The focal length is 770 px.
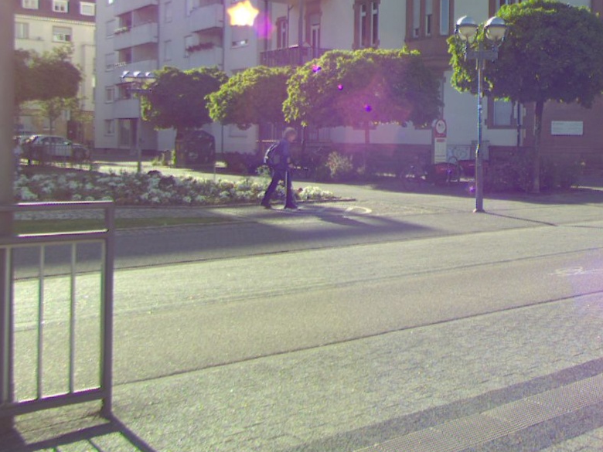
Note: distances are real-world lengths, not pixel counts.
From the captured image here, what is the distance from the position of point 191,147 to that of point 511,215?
1028 inches

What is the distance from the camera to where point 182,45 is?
55.6 m

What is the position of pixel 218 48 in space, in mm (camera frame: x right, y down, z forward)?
(-5289, -11054, 50122)

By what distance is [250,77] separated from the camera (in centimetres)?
3342

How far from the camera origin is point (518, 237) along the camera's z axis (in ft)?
35.9

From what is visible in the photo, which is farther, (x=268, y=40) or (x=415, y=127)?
(x=268, y=40)

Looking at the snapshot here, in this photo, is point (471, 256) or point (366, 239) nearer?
point (471, 256)

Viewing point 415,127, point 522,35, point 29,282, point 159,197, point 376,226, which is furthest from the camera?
point 415,127

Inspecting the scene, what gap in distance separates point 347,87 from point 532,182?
7.40 metres

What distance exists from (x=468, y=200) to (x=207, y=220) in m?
6.66

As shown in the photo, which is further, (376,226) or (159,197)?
(159,197)

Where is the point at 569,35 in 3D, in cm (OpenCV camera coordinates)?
(662, -452, 1800)

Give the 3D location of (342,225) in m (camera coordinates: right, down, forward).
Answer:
(0.70, -0.01, 12.87)

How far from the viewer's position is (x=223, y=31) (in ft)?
164

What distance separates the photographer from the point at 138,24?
6090cm

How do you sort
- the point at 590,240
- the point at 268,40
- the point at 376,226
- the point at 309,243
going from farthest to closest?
the point at 268,40
the point at 376,226
the point at 309,243
the point at 590,240

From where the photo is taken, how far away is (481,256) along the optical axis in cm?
886

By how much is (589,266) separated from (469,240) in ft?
10.4

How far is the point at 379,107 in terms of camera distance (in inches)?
979

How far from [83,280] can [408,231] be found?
18.1 feet

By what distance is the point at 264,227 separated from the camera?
12.4 m

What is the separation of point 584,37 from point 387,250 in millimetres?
10860

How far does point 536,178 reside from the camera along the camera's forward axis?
2071 cm
